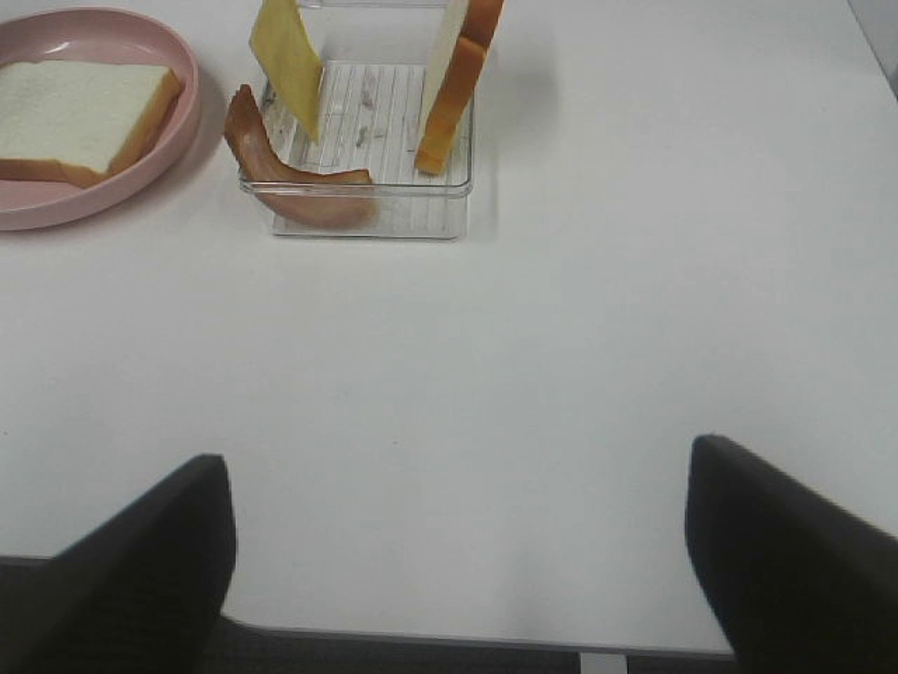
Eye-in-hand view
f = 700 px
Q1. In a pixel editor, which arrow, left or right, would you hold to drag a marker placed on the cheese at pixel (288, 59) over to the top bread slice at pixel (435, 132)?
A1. Right.

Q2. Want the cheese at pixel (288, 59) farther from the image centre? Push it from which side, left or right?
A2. Right.

